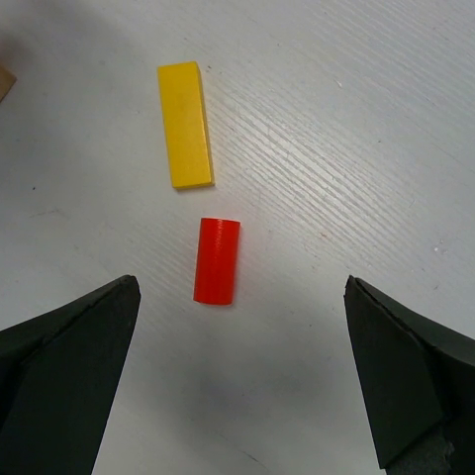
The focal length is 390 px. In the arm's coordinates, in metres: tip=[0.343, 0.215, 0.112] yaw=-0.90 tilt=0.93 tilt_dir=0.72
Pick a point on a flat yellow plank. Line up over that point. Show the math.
Flat yellow plank: at (186, 124)
Where the gripper would land: (255, 275)
Offset right in the picture ≈ -0.043 m
Offset up in the picture ≈ 0.093 m
Picture right, in the arm's axes = (cos(yaw), sin(yaw)) = (cos(-0.90), sin(-0.90)) = (0.622, -0.783)
Picture up, in the arm's axes = (-sin(yaw), cos(yaw)) = (0.783, 0.622)
Move = offset right × picture right + offset up × picture up = -0.043 × (0.622, -0.783) + 0.093 × (0.783, 0.622) = (0.046, 0.092) m
Goal = tip + move = (0.343, 0.215) + (0.046, 0.092) = (0.389, 0.307) m
Length of the move = √(0.046² + 0.092²) = 0.103 m
Already lined up (within 0.02 m)? 0.103 ≥ 0.02, so no
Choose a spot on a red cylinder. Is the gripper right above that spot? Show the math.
Red cylinder: at (216, 260)
Where the gripper would land: (255, 275)
Offset right in the picture ≈ -0.023 m
Offset up in the picture ≈ 0.009 m
Picture right, in the arm's axes = (cos(yaw), sin(yaw)) = (cos(-0.90), sin(-0.90)) = (0.622, -0.783)
Picture up, in the arm's axes = (-sin(yaw), cos(yaw)) = (0.783, 0.622)
Move = offset right × picture right + offset up × picture up = -0.023 × (0.622, -0.783) + 0.009 × (0.783, 0.622) = (-0.007, 0.024) m
Goal = tip + move = (0.343, 0.215) + (-0.007, 0.024) = (0.336, 0.239) m
Length of the move = √((-0.007)² + 0.024²) = 0.025 m
Lined up (within 0.02 m)? 0.025 ≥ 0.02, so no
